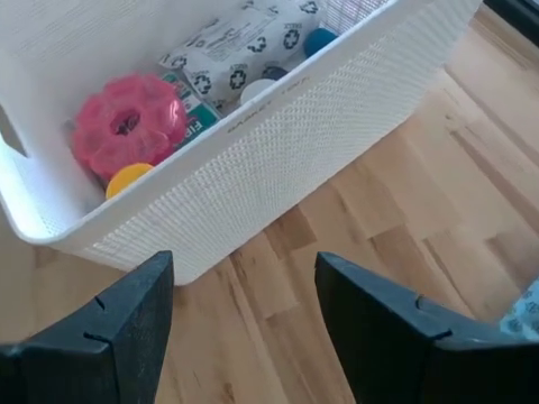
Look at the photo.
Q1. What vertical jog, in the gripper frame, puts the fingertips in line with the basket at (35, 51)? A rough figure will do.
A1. The gripper should go 7 cm up.

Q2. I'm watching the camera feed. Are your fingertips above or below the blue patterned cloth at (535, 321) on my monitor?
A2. In the picture, the fingertips are above the blue patterned cloth at (535, 321).

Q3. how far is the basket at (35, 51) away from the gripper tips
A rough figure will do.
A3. Something like 38 cm.

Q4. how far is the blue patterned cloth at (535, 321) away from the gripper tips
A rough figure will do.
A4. Something like 30 cm.

